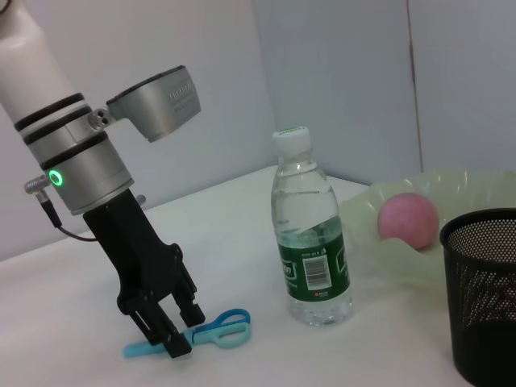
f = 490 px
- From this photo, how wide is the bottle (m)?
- To grasp the bottle, the gripper must open about 0.058 m.
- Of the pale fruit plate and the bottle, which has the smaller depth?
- Between the bottle and the pale fruit plate, the nearer to the camera turns out to be the bottle.
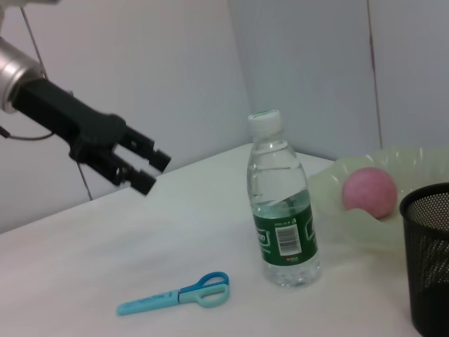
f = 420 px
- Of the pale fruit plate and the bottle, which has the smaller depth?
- Between the bottle and the pale fruit plate, the nearer to the camera turns out to be the bottle.
